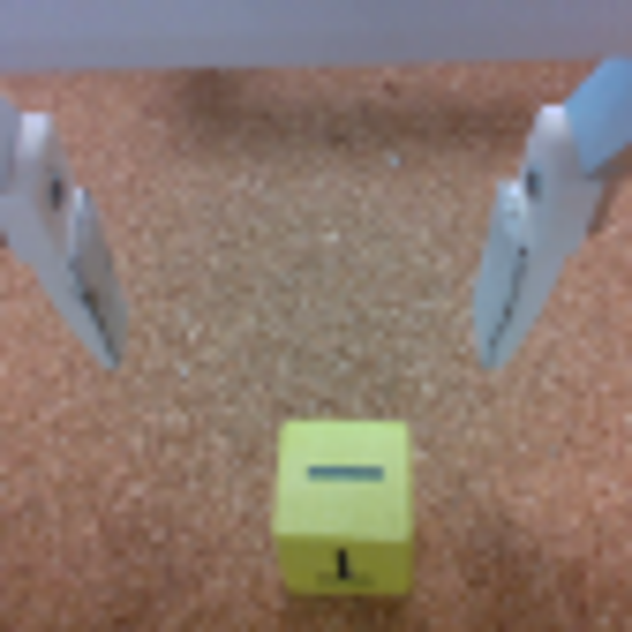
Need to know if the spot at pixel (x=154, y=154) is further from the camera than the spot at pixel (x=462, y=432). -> yes
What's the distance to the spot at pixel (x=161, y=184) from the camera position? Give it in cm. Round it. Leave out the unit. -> 34
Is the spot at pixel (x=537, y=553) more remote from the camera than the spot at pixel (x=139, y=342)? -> no
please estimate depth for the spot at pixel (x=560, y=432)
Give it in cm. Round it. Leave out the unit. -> 25
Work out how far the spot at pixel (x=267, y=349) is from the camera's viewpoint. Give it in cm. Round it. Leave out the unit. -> 28
